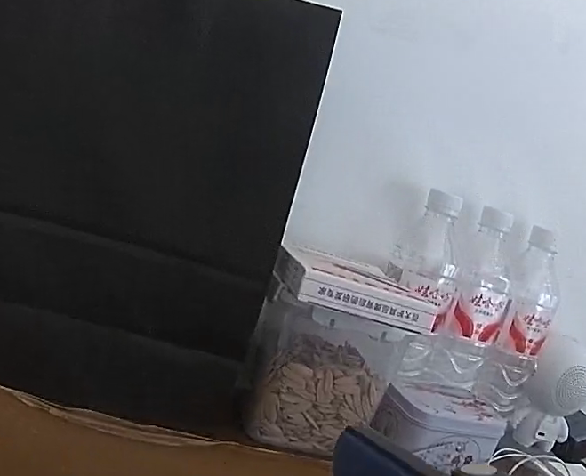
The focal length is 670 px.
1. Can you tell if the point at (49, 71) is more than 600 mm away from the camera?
no
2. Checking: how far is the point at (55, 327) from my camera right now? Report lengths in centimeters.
around 44.5 cm
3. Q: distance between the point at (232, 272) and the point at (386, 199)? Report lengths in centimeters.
around 20.2 cm
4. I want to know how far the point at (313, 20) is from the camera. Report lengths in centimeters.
around 44.7 cm
